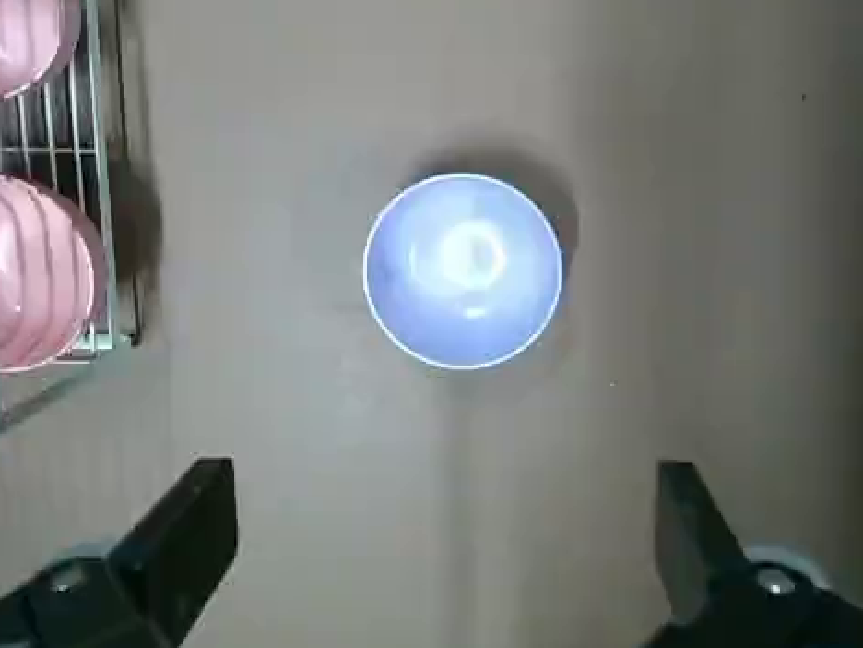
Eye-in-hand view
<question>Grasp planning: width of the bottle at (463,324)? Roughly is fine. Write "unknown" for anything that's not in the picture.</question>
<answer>unknown</answer>
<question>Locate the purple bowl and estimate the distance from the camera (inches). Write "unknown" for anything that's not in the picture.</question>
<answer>(461,272), 21 inches</answer>
